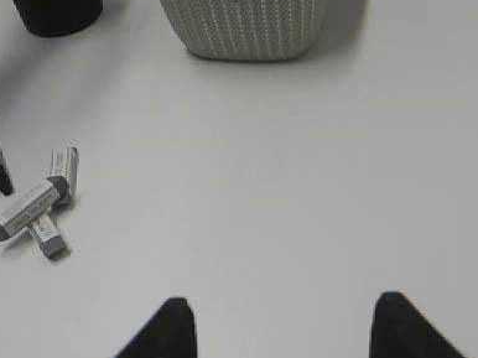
Prompt: If the camera stays put, does the eraser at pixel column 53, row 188 need to go right or left to end up horizontally centred?
Response: Right.

Prompt: To get to the eraser, does the basket at pixel column 270, row 21 need to travel up or down in the frame?
Response: Down.

Prompt: To bring the basket at pixel column 270, row 21 to the eraser, is the motion to the right or to the left in the image?
Response: Left.

